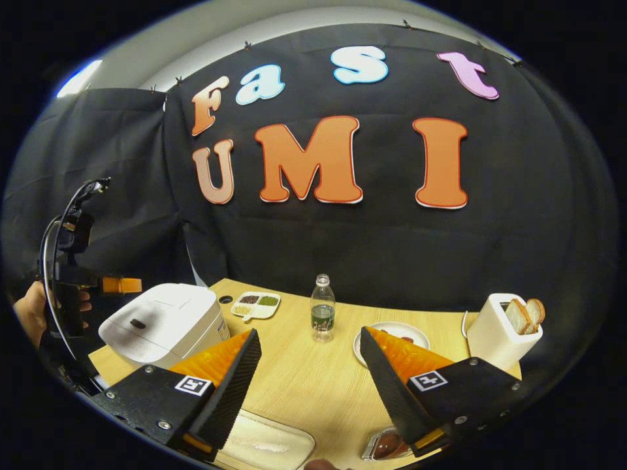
Depth reading at pixel column 428, row 249 in centimetres? Leave out the unit. 56.0
What depth does the camera see pixel column 231, row 258 at in centimetres? Leave out the unit. 86.5
Estimate the true distance between pixel column 410, row 214 and pixel column 336, row 185. I need it in centimetres. Leave out the unit. 23.8
Compute the norm of the vector from pixel column 332, row 202 to pixel column 366, row 268. I need it in centimetres. Leave out the unit. 26.4
Which of these is closer to the viewer: pixel column 410, row 214 or pixel column 366, row 268? pixel column 410, row 214
What distance is there between pixel column 253, row 138 and pixel column 428, row 249 in centimetres? Leave out the unit. 70.4
What's the depth to pixel column 332, row 202 in centimetres? Leave out the unit. 62.6
